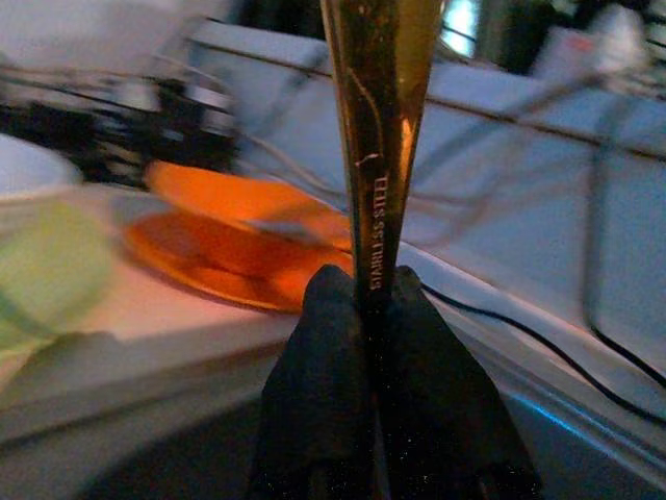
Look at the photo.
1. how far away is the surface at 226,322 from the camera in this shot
0.288 m
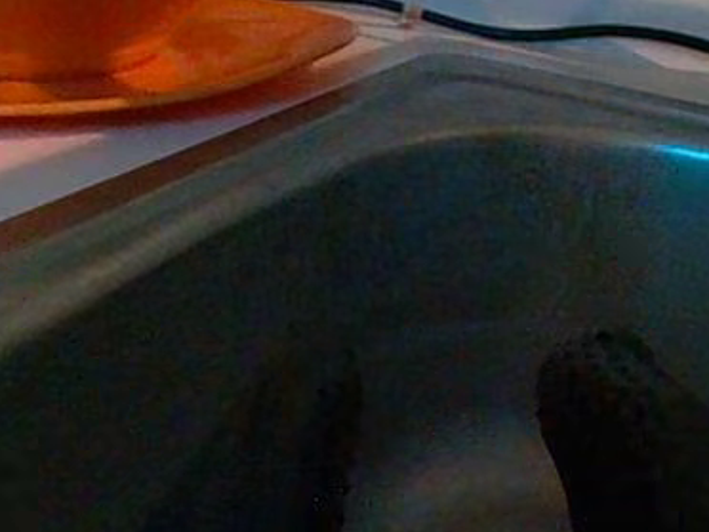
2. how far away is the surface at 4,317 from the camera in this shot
0.164 m
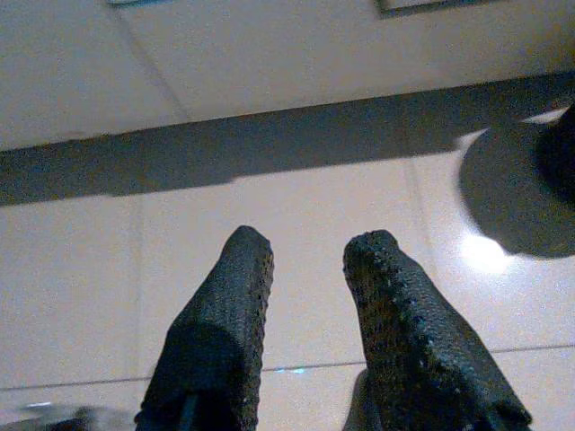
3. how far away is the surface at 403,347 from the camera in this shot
0.065 m
